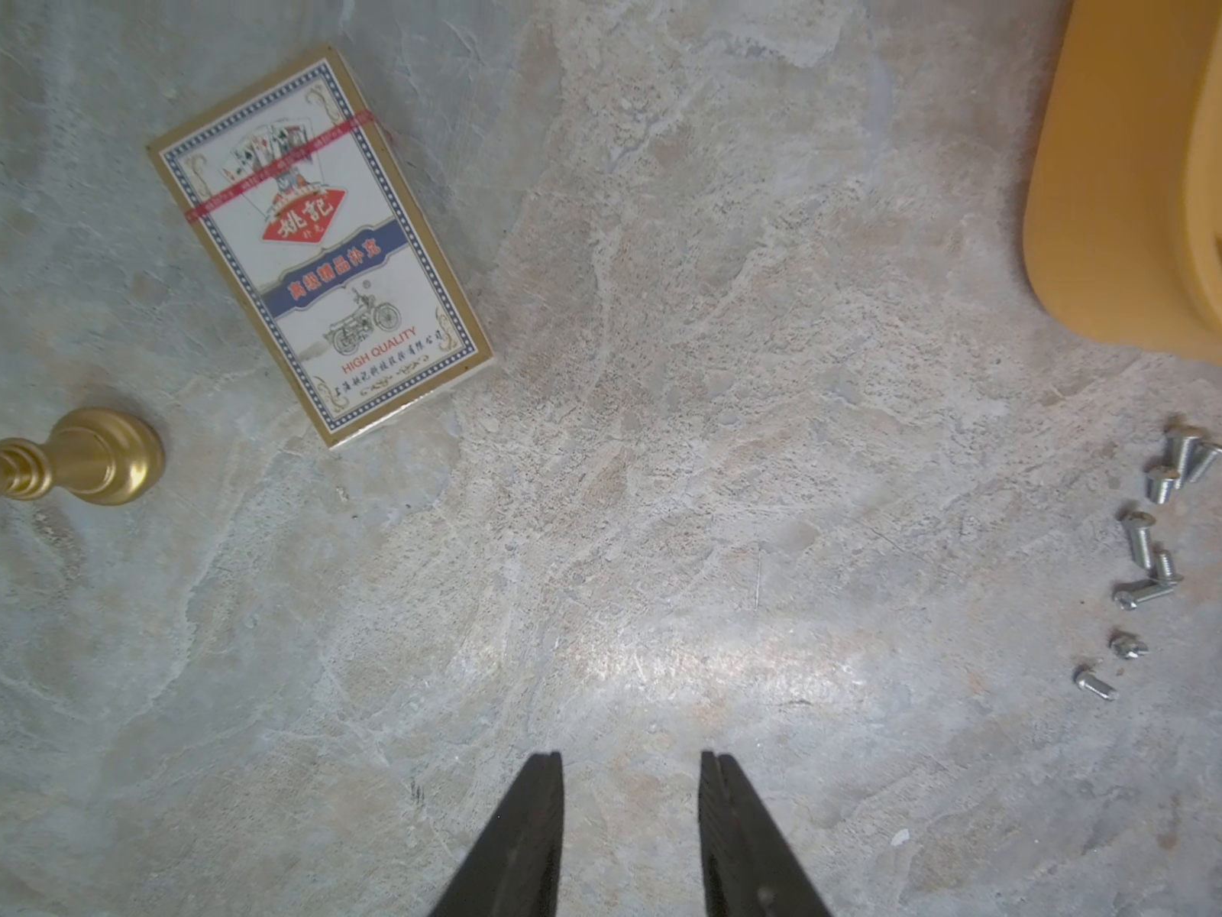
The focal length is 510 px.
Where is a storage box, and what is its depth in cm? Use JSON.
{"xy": [281, 173], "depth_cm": 14.0}
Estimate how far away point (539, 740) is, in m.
0.198
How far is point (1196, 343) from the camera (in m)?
0.143
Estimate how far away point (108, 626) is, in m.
0.175
